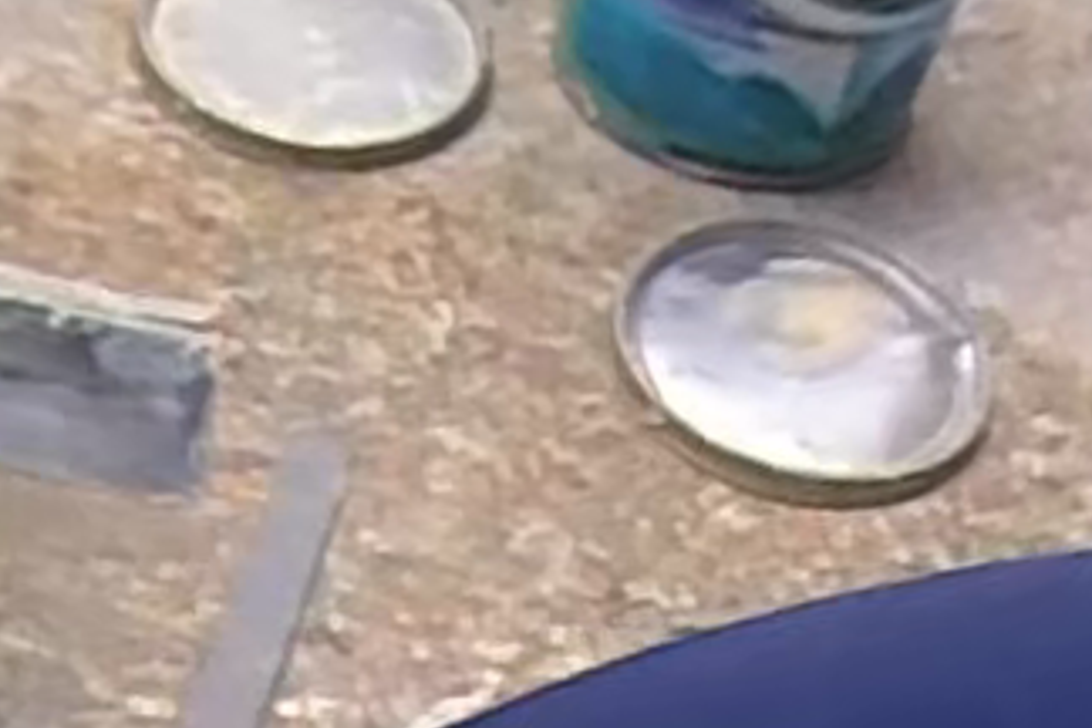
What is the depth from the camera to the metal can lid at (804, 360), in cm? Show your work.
Opposite edges: (617, 356), (989, 358)
Physical size parallel to the image plane ≈ 14.5 cm
Size in pixels = √((989 − 617)² + (358 − 356)²) = 372 px
Focal length ≈ 2300 px
Distance from the camera = focal length × physical size / size in pixels = 2300 × 14.5 / 372 = 89.7 cm
